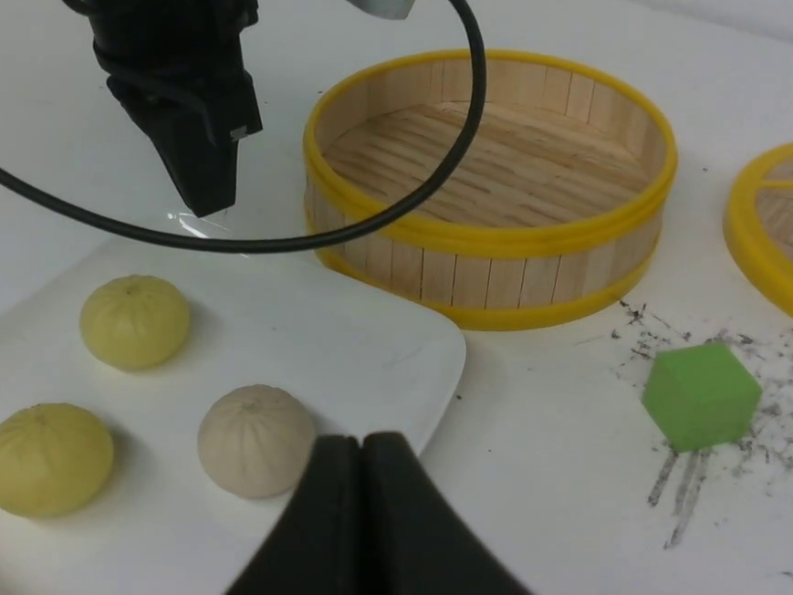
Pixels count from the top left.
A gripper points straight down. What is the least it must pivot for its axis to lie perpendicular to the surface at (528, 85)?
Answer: approximately 78 deg
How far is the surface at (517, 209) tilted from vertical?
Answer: approximately 89 deg
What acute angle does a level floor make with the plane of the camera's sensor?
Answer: approximately 49 deg
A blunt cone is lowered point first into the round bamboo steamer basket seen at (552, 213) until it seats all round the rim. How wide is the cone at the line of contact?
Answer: approximately 8.2 inches
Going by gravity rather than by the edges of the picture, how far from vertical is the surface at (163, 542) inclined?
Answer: approximately 89 deg
